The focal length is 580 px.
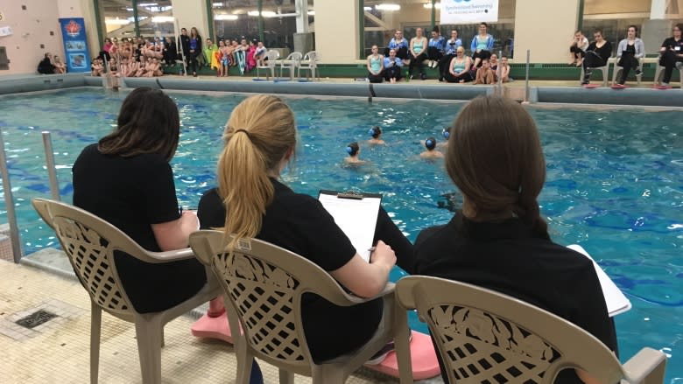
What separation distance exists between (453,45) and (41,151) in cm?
924

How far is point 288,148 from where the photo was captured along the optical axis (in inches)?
72.8

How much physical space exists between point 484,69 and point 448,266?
480 inches

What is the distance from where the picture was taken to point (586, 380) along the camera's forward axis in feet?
4.27

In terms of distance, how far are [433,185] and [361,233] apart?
181 inches

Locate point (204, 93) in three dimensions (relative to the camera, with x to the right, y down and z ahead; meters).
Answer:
(-3.66, -2.64, 15.57)

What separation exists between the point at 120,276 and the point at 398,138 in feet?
23.0

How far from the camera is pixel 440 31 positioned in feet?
51.0

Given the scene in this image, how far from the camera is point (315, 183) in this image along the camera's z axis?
680 centimetres

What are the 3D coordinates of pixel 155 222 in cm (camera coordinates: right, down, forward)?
(-68, 11, 214)

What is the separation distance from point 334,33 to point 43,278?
14225 mm

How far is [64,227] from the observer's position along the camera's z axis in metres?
2.15

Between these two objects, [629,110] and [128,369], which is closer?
[128,369]

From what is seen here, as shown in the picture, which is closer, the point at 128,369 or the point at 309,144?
the point at 128,369

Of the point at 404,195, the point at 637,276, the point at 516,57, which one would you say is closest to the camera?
the point at 637,276

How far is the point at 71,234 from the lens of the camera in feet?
7.01

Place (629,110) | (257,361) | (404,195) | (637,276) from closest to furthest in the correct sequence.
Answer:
(257,361) → (637,276) → (404,195) → (629,110)

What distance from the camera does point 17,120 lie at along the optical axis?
1175 centimetres

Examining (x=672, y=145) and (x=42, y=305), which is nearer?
(x=42, y=305)

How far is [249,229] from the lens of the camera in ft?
5.48

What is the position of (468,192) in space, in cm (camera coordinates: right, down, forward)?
(30, 0, 138)

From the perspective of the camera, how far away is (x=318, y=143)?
878cm

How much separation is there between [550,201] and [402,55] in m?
9.46
